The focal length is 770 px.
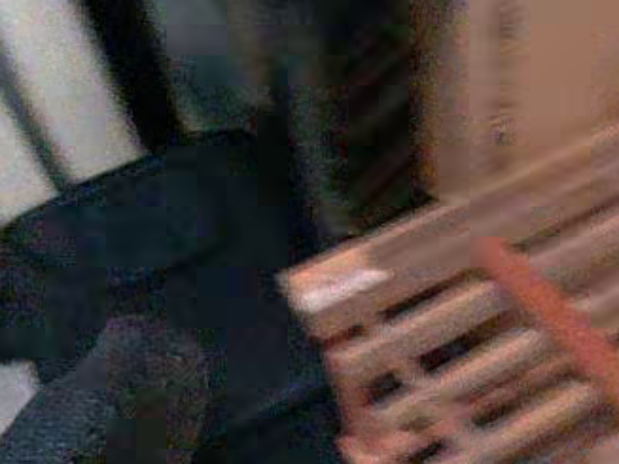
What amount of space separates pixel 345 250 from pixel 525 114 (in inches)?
6.72

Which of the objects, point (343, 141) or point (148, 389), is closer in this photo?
point (148, 389)

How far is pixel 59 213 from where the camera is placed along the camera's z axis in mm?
932

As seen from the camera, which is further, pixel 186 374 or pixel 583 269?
pixel 583 269

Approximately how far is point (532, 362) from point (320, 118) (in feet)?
0.593

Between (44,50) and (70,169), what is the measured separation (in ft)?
0.572

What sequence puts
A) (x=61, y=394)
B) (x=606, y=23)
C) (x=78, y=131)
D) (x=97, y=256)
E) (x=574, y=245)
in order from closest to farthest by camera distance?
1. (x=61, y=394)
2. (x=574, y=245)
3. (x=606, y=23)
4. (x=97, y=256)
5. (x=78, y=131)

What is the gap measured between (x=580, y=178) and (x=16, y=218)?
68.8 cm

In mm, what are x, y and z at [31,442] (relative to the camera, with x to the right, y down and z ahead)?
(-25, 19, 72)

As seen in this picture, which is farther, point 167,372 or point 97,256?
point 97,256

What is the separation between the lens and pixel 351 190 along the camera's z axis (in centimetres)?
47.5

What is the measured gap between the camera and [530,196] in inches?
19.03

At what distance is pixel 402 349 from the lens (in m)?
0.418

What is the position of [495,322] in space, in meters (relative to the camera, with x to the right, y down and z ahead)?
(0.116, 0.056, 0.465)

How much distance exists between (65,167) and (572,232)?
0.846 m

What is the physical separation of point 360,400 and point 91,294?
1.362 feet

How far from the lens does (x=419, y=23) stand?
0.433 metres

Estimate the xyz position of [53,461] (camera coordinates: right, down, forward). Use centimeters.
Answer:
(-2.2, 2.0, 7.0)

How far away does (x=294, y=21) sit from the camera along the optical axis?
39.9cm

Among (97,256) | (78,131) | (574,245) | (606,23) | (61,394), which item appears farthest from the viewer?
(78,131)

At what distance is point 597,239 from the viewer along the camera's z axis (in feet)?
1.448

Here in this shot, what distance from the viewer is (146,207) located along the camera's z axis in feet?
2.986

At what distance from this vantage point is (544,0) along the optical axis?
479 mm
